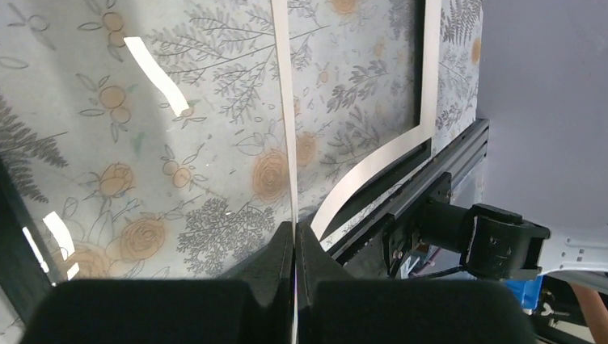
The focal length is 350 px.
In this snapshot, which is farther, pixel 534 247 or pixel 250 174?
pixel 534 247

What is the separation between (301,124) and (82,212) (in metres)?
0.17

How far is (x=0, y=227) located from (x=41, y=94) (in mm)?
62

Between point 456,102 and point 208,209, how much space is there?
45.4 centimetres

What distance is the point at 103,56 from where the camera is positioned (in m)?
0.17

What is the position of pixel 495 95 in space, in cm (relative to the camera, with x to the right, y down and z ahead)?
(36.4, -14.5, 66.3)

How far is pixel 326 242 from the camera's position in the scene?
34.5 cm

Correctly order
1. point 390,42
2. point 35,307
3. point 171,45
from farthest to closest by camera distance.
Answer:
1. point 390,42
2. point 171,45
3. point 35,307

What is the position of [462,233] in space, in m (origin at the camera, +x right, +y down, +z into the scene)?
(0.205, 0.080, 0.447)

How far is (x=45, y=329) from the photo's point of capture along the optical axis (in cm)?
3.0

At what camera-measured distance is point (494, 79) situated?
2.139ft

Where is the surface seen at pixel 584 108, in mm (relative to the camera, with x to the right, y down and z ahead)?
(470, -106, 583)

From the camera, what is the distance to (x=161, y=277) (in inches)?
8.61

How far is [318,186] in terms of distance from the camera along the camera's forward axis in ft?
1.06

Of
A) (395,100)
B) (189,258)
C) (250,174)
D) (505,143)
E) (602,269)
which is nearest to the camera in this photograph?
(189,258)

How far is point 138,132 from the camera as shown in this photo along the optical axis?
0.632 feet

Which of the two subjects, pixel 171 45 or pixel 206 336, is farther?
pixel 171 45

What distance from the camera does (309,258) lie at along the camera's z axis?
9.8cm

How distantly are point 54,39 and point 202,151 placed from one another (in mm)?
96

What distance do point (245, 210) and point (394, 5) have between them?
10.32 inches

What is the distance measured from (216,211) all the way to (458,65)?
1.471 ft

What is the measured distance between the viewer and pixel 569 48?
22.12 inches

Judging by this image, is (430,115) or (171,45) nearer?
(171,45)
